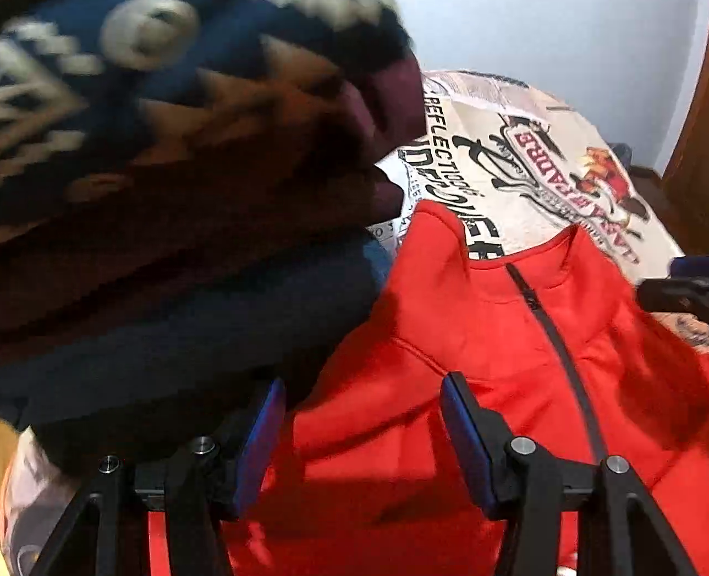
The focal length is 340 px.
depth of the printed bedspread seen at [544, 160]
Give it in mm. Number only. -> 392
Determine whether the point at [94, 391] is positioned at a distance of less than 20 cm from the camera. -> yep
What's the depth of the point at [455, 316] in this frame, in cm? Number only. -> 13.5
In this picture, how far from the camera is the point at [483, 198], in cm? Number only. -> 29.7
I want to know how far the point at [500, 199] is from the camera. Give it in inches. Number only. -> 11.7
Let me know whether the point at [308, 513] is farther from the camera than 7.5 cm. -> yep
